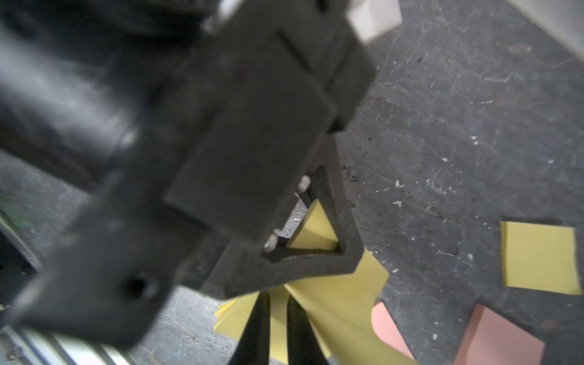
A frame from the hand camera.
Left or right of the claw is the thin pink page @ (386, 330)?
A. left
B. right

B

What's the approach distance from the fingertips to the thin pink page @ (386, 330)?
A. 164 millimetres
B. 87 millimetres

B

